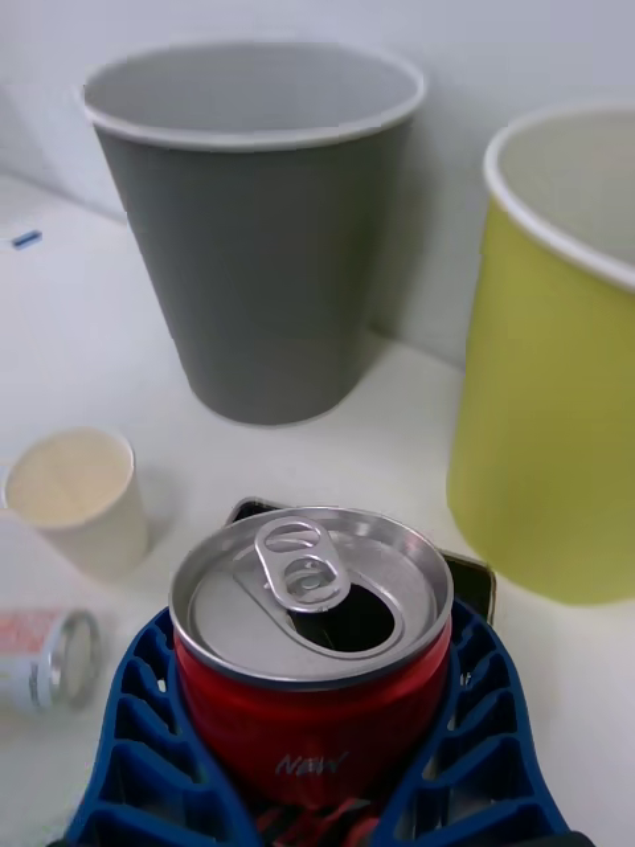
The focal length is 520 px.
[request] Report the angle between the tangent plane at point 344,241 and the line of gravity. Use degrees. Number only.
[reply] 10
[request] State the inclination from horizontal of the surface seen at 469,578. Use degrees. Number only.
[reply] 1
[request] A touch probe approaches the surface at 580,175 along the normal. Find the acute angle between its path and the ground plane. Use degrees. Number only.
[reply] 8
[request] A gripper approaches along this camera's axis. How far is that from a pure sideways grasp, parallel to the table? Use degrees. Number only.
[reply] 47
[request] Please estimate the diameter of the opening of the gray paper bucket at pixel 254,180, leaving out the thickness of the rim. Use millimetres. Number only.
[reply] 191
